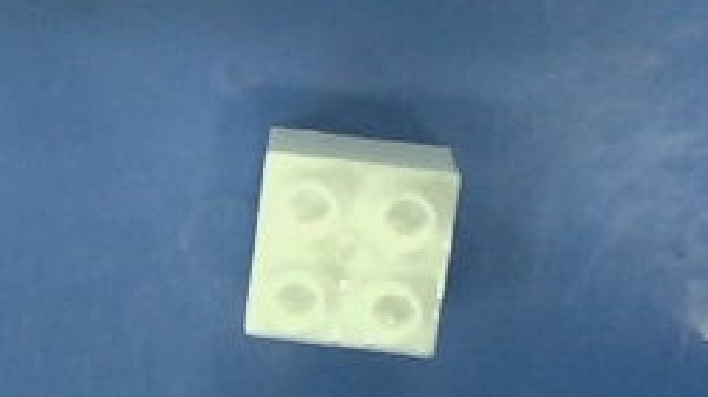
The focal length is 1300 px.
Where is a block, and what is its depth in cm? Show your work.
Location: (356, 211)
Opposite edges: (340, 345), (366, 142)
Size in pixels = sqrt((366 - 340)^2 + (345 - 142)^2) = 205 px
Actual size ≈ 3.4 cm
Depth = focal length * actual size / size in pixels = 1300 * 3.4 / 205 = 21.6 cm
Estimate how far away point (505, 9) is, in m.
0.23
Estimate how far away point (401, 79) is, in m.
0.23
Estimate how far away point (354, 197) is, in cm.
21.3
